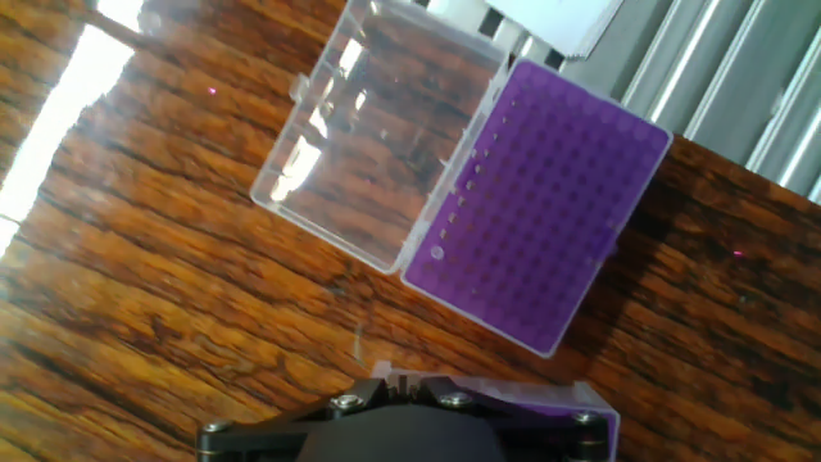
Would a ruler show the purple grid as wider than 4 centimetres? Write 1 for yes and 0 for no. 1
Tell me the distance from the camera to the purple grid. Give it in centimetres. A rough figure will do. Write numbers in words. Twenty-eight centimetres.
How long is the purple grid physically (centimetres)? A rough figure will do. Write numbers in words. Twelve centimetres.
